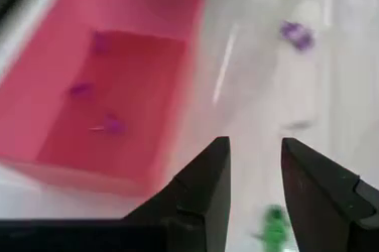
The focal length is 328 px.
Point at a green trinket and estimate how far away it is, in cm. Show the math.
Position in the image: (274, 232)
Edge pixels: (263, 229), (288, 234)
Size in the image = √((288 - 263)² + (234 - 229)²) = 25 px
Actual size ≈ 1.8 cm
Distance = focal length · actual size / size in the image = 328 · 1.8 / 25 = 23.6 cm
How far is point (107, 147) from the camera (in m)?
0.272
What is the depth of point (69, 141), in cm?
27.3
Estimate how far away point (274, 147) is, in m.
0.283
